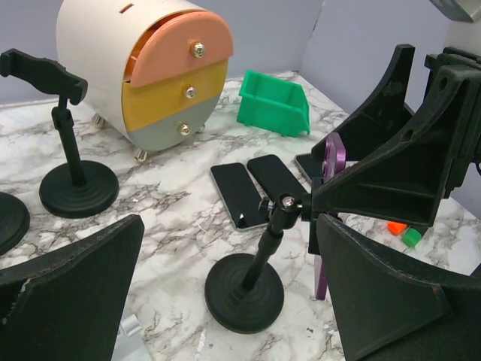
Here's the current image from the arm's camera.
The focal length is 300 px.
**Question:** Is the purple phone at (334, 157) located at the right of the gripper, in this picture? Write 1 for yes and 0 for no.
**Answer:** 1

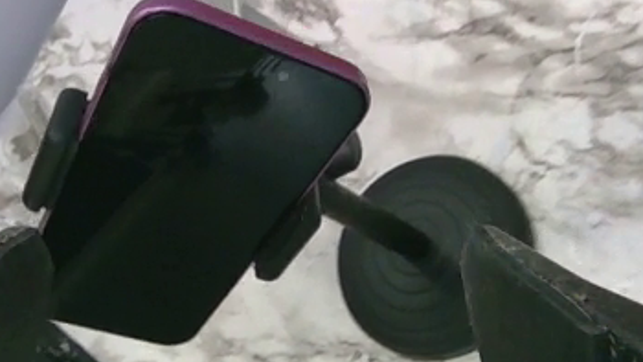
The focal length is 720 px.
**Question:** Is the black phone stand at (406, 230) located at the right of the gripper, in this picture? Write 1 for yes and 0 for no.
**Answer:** 1

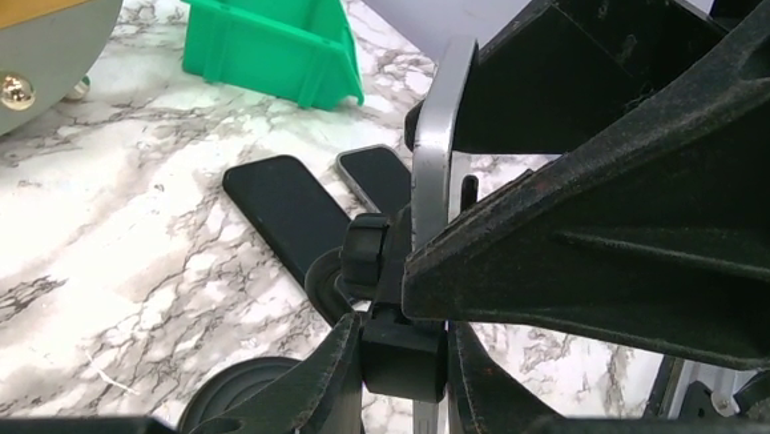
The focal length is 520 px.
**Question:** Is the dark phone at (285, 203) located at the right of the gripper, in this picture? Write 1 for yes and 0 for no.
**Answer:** 0

